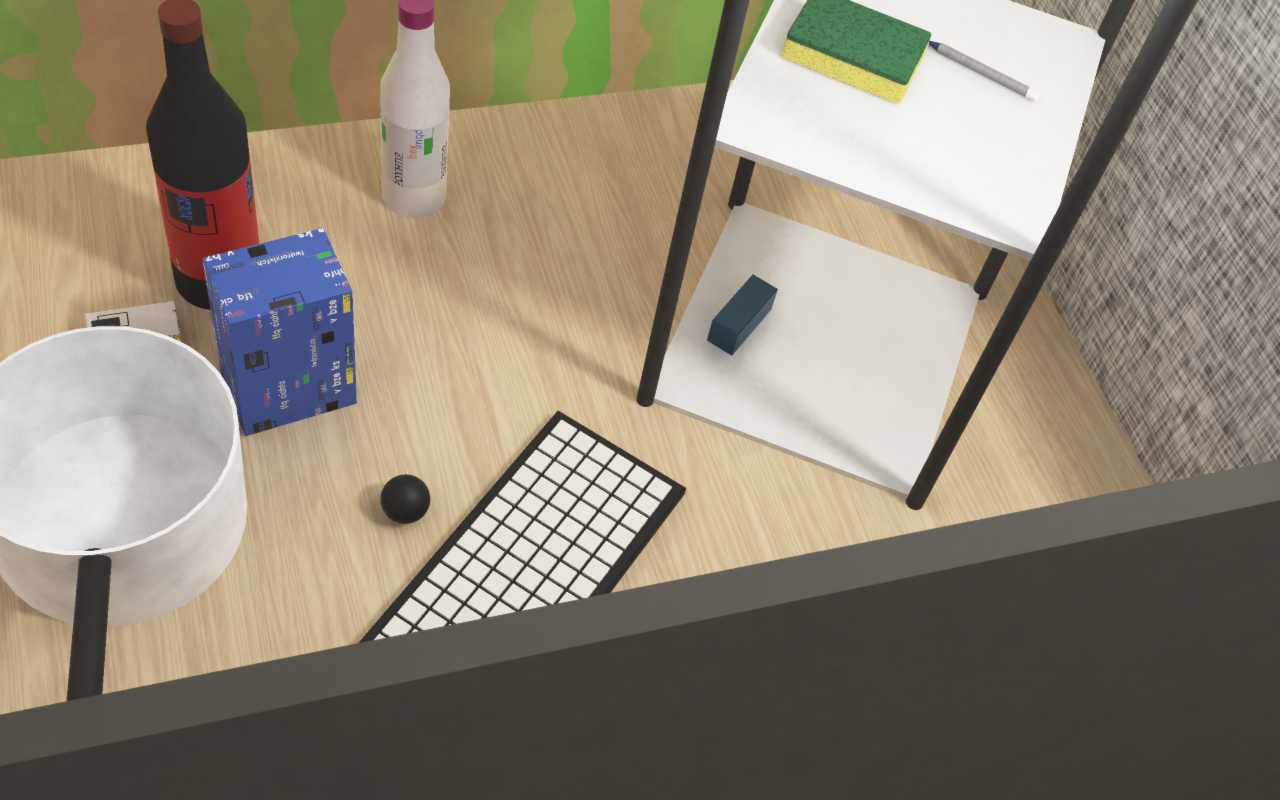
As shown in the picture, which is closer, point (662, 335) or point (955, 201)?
point (955, 201)

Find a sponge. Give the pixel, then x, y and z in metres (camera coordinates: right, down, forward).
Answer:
[857, 46], at (0.158, -0.257, 1.099)

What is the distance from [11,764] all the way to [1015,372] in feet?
3.408

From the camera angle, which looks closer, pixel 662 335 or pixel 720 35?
pixel 720 35

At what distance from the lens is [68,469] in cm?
120.4

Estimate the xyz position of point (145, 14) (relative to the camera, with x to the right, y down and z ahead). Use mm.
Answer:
(-511, -399, 1560)

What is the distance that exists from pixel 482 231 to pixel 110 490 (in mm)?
415

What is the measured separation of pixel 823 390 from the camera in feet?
4.412

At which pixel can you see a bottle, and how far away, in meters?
[198, 156], 1.166 meters

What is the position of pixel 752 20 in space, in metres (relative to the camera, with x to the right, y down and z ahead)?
(0.135, -0.456, 1.814)

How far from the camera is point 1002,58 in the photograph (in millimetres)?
1151

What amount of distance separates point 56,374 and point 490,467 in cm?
34.9

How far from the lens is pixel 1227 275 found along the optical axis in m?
1.199

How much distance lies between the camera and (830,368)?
1360 millimetres

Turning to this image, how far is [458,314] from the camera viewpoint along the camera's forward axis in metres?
1.350

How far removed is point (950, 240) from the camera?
148.2cm

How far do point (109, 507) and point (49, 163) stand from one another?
38.3 centimetres

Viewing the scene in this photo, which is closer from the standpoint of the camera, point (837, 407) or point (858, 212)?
point (837, 407)

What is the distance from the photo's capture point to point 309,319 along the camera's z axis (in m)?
1.162
